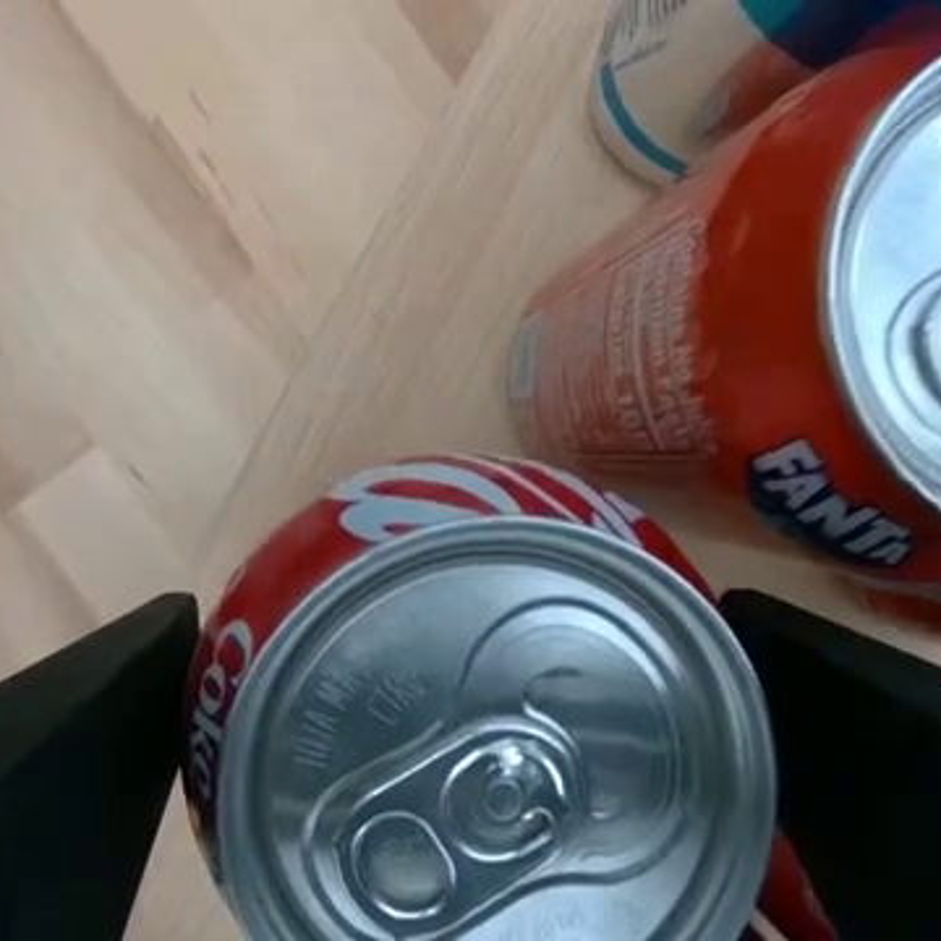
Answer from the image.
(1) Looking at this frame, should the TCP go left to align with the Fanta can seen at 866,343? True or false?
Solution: false
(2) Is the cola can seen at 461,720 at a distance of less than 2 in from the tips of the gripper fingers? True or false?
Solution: true
